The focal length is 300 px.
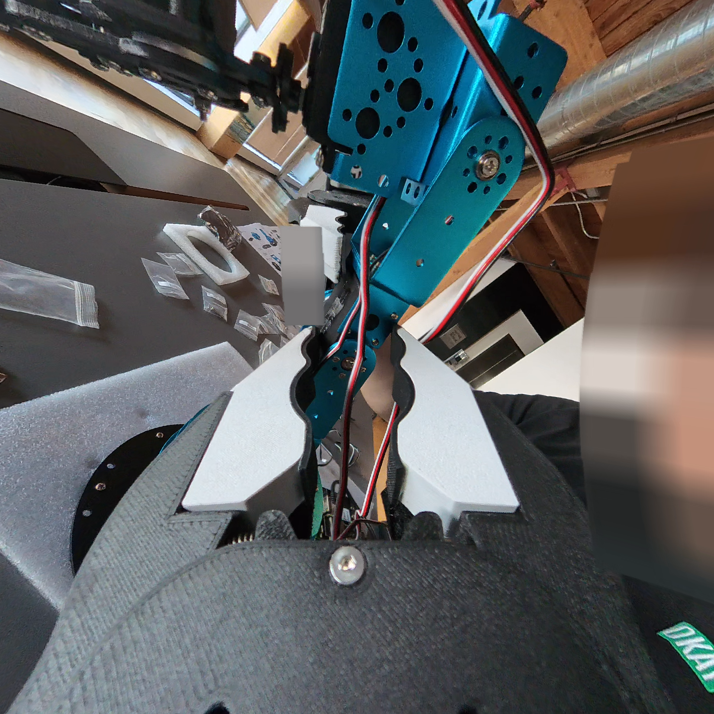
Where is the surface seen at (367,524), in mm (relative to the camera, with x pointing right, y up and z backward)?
(10, -157, -280)

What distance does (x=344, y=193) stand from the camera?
0.802ft

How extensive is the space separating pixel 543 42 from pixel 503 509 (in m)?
0.126

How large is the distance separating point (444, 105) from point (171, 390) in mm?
306

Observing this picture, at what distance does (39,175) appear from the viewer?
1.137ft

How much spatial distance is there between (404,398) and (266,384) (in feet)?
0.149

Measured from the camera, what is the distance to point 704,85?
1.312m

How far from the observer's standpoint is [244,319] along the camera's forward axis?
48.9 centimetres

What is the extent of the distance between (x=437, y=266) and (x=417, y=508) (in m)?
0.086

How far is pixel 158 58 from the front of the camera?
7.7cm

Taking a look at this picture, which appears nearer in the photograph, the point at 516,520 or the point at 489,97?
the point at 516,520

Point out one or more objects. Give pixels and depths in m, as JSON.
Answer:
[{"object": "grey foam sheet", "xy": [77, 417], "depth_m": 0.213}]

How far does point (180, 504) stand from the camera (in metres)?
0.064

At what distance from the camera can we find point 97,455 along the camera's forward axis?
0.683ft

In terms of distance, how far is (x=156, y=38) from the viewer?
0.075 metres

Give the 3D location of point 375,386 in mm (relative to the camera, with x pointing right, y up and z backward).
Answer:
(29, -46, -464)

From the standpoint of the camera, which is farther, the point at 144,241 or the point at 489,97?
the point at 144,241

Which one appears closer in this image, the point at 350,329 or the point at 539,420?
the point at 350,329
